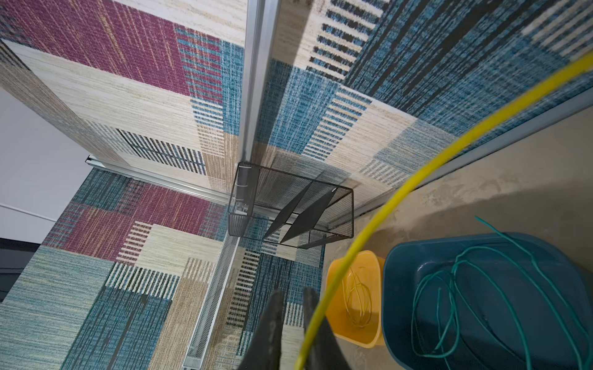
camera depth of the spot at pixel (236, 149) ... 21.5 in.
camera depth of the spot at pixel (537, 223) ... 9.8 in.
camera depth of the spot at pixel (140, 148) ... 24.7 in.
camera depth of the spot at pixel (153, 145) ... 23.3 in.
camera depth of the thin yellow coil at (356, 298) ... 21.6 in.
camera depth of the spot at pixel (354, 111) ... 14.6 in.
